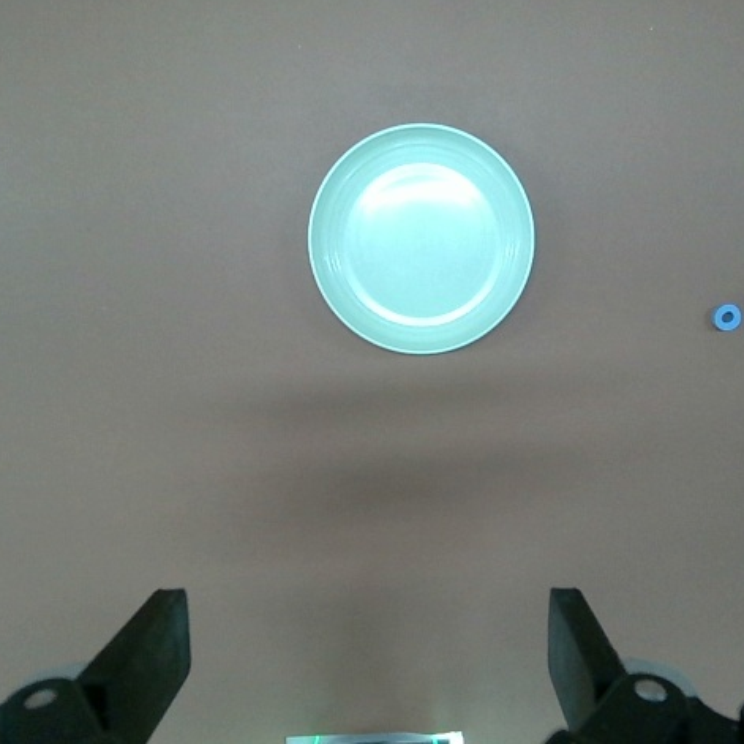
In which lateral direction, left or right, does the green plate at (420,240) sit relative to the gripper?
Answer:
Right.
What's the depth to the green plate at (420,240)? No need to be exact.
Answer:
554 millimetres.
